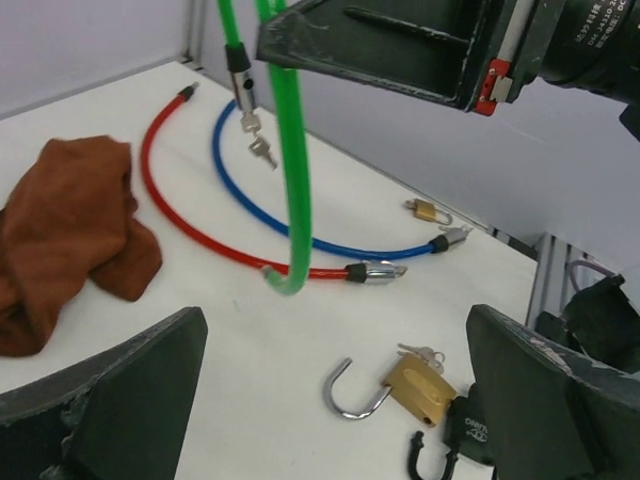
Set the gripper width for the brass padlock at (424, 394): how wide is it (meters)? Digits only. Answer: 0.067
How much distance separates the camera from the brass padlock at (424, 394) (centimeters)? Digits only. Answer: 46.7
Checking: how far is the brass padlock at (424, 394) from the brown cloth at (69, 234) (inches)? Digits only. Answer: 15.4
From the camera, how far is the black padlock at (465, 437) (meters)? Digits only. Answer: 0.439
